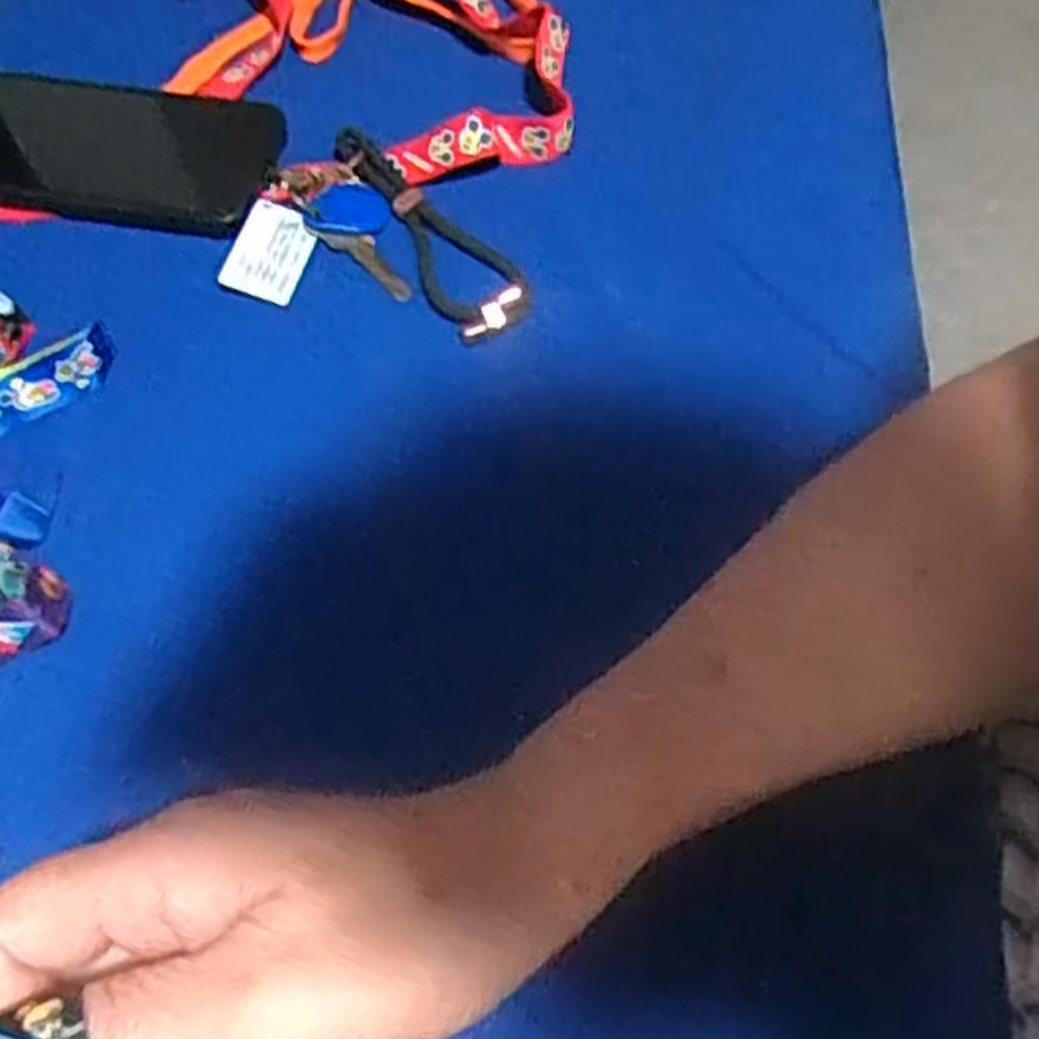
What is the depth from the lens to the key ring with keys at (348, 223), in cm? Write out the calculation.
Opposite edges: (307, 164), (502, 332)
Actual span across the view ≈ 11.0 cm
Apparent span = √((502 - 307)² + (332 - 164)²) = 257 px
Focal length ≈ 1040 px
Depth = focal length · actual span / apparent span = 1040 · 11.0 / 257 = 44.5 cm
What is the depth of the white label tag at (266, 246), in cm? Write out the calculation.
Opposite edges: (289, 208), (248, 297)
Actual span across the view ≈ 4.2 cm
Apparent span = √((289 - 248)² + (297 - 208)²) = 98 px
Depth = focal length · actual span / apparent span = 1040 · 4.2 / 98 = 44.6 cm
